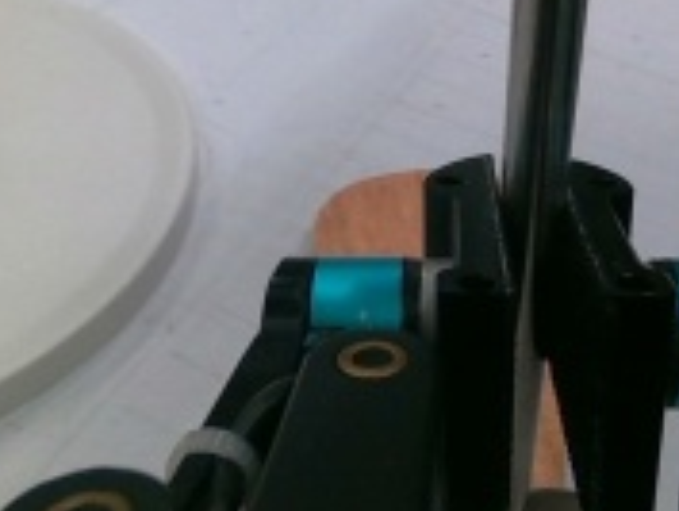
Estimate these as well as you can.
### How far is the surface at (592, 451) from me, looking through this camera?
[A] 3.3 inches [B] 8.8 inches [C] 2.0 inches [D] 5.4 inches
A

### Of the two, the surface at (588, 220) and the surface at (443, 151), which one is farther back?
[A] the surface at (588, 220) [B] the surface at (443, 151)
B

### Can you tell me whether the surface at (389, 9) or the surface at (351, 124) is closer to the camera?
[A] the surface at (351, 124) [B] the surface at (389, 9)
A

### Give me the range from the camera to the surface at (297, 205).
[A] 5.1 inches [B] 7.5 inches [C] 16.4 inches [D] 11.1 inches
D

